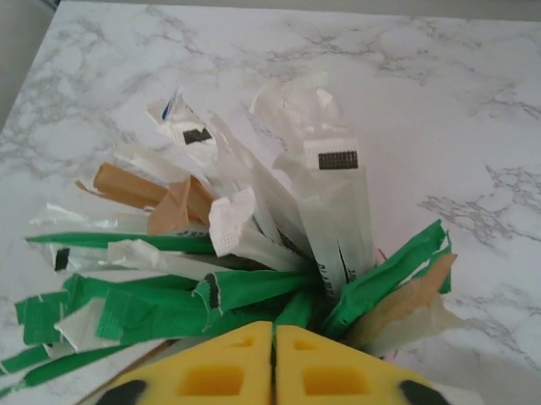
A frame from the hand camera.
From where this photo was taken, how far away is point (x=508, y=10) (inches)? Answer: ~12.2 inches
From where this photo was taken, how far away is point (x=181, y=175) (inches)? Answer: ~5.6 inches
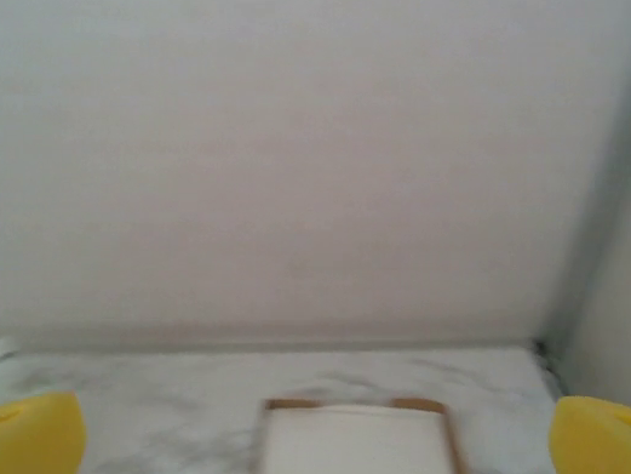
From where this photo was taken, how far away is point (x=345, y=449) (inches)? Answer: ~19.7 inches
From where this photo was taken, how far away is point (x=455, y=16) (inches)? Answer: ~18.2 inches
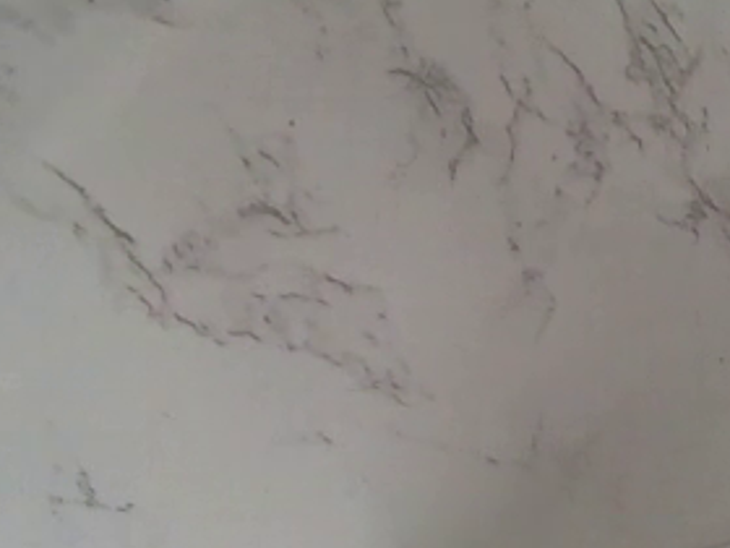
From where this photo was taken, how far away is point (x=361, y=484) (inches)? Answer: ~8.2 inches
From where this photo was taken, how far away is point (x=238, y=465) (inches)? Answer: ~7.8 inches
